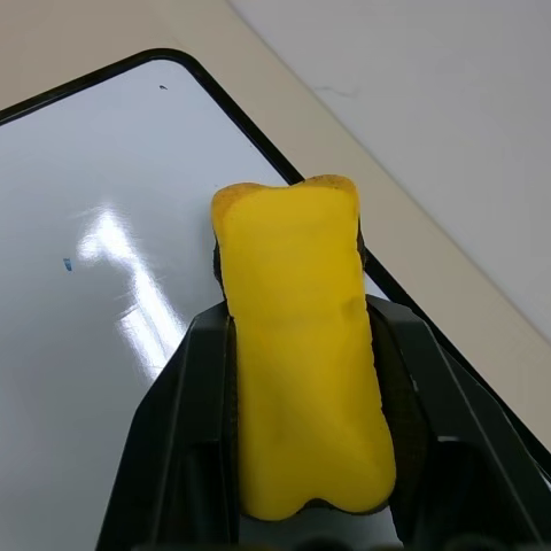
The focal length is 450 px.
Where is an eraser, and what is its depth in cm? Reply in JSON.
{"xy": [303, 367], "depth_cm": 7.5}
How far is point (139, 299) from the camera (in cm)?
11.2
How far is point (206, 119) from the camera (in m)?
0.13
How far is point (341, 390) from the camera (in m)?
0.07
